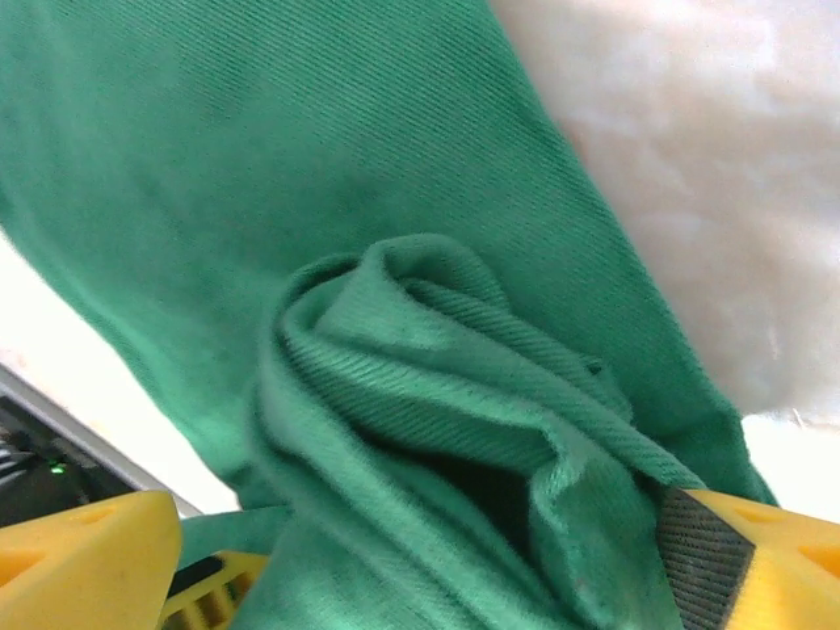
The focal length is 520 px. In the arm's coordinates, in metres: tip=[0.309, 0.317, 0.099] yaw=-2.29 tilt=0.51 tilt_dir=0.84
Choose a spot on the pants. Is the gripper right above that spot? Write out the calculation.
Pants: at (433, 381)
Going straight down, the gripper lands at: (466, 456)
Error right in the picture: about -0.007 m
Error up in the picture: about 0.017 m
Picture right, in the arm's axes = (cos(yaw), sin(yaw)) = (cos(-2.29), sin(-2.29)) = (-0.659, -0.752)
Picture up, in the arm's axes = (-sin(yaw), cos(yaw)) = (0.752, -0.659)
Move = error right * picture right + error up * picture up = -0.007 * (-0.659, -0.752) + 0.017 * (0.752, -0.659) = (0.017, -0.006) m
New position = tip + move = (0.309, 0.317) + (0.017, -0.006) = (0.326, 0.311) m
Distance to move = sqrt(0.017^2 + (-0.006)^2) = 0.018 m
Lined up (within 0.02 m)? 0.018 < 0.02, so yes
